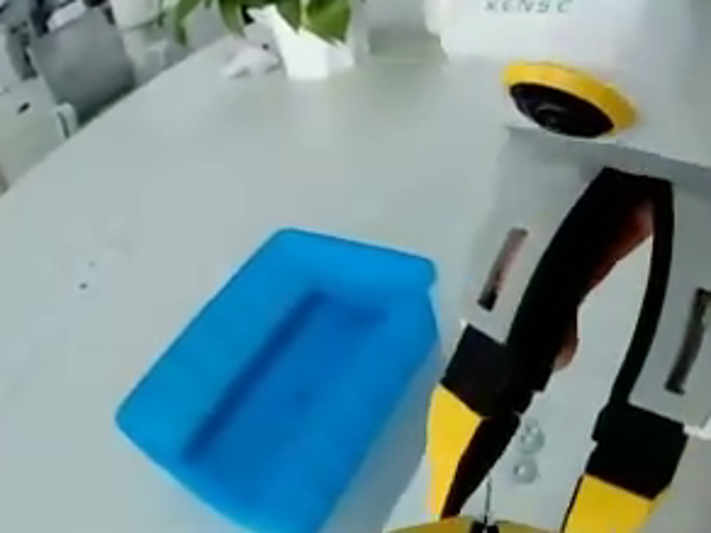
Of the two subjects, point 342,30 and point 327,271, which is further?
point 342,30

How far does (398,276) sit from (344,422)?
0.315ft

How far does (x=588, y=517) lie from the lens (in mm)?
122

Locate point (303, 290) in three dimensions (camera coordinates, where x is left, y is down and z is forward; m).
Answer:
(0.037, 0.017, 0.358)

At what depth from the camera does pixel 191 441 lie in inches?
11.61

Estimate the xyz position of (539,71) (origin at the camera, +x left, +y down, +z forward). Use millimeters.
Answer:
(-31, -35, 81)

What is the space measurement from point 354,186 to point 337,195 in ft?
0.063

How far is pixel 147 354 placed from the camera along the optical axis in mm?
381

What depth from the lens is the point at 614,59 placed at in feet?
0.234

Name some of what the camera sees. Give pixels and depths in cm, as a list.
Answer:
- container (278, 405): 30.5 cm

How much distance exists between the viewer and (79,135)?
0.929m

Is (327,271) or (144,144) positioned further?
(144,144)

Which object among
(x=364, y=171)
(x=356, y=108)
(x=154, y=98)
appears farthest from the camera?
(x=154, y=98)

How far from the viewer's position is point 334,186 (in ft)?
1.568

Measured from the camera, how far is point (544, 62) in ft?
0.262

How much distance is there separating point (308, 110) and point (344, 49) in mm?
140

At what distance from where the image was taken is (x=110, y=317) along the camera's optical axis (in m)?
0.431

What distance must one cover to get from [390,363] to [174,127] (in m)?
0.624
